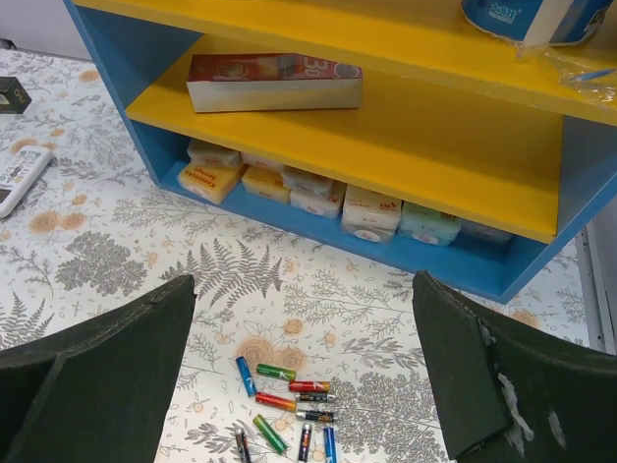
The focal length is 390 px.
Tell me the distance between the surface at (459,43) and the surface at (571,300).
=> roughly 35.4 cm
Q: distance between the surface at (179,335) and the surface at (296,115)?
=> I'd say 36.5 cm.
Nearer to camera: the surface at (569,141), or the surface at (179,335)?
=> I'd say the surface at (179,335).
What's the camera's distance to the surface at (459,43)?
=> That's 29.9 cm.
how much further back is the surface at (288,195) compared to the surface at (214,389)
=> Approximately 11.1 cm.
